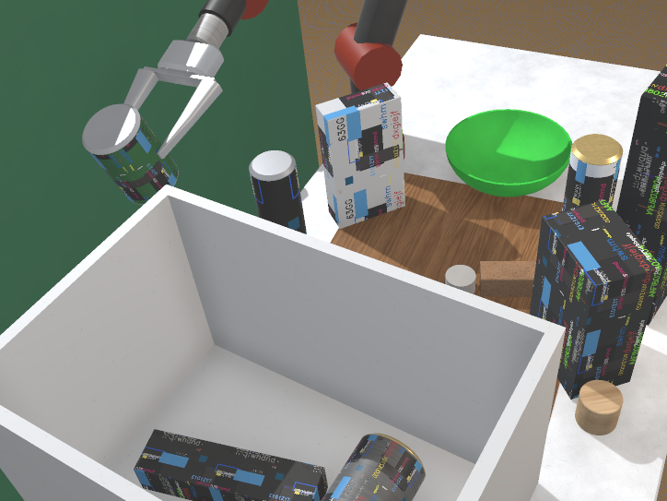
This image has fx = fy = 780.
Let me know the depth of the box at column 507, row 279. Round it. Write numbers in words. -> eighty-six centimetres
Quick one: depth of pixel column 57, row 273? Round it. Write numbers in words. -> one hundred one centimetres
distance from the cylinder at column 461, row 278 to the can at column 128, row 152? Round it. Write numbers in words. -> forty centimetres
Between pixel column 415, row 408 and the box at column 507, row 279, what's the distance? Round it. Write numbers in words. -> twenty-one centimetres
